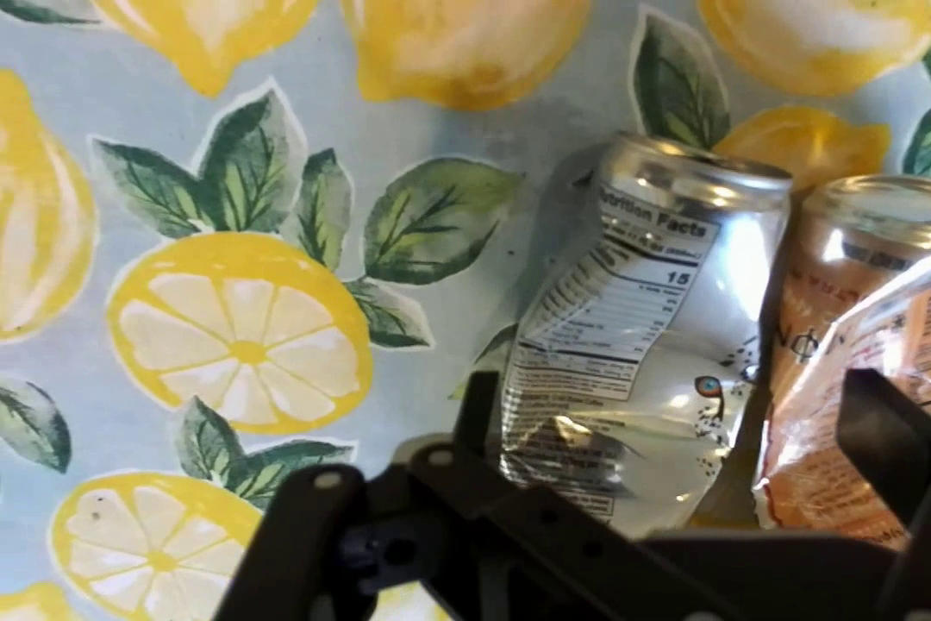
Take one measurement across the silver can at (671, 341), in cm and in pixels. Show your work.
True size ≈ 7.7 cm
Edge pixels: (533, 296), (756, 370)
Apparent size = √((756 - 533)² + (370 - 296)²) = 235 px
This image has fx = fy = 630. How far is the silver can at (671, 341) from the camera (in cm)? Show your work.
Distance = focal length · true size / apparent size = 630 · 7.7 / 235 = 20.6 cm
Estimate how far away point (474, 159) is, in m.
0.202
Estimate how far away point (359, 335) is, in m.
0.219
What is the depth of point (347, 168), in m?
0.198
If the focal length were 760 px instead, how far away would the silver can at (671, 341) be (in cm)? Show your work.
Distance = focal length · true size / apparent size = 760 · 7.7 / 235 = 24.9 cm
